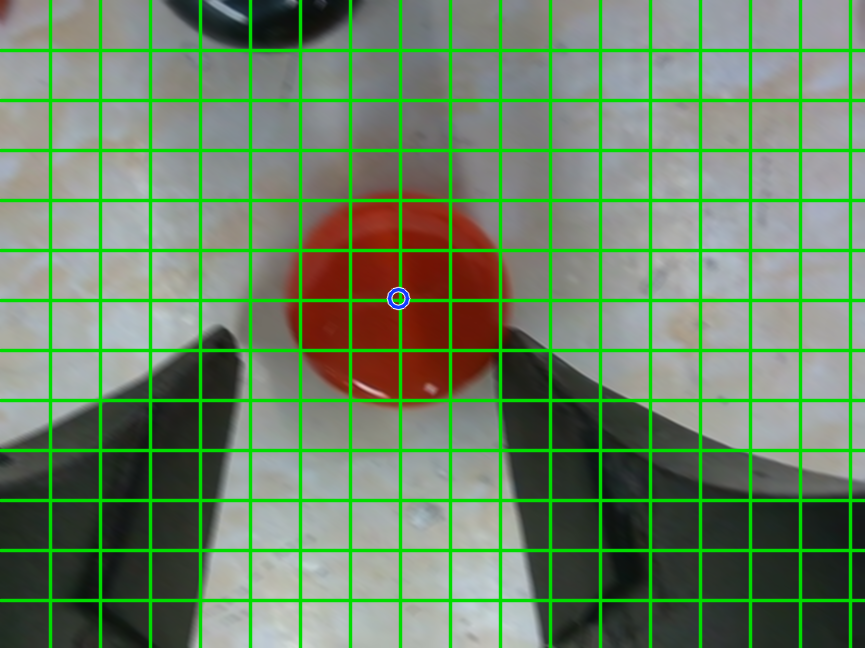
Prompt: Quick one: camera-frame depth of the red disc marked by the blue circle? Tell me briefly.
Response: Roughly 12.8 centimetres from the viewpoint.

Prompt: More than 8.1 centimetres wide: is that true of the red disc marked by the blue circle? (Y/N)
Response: N

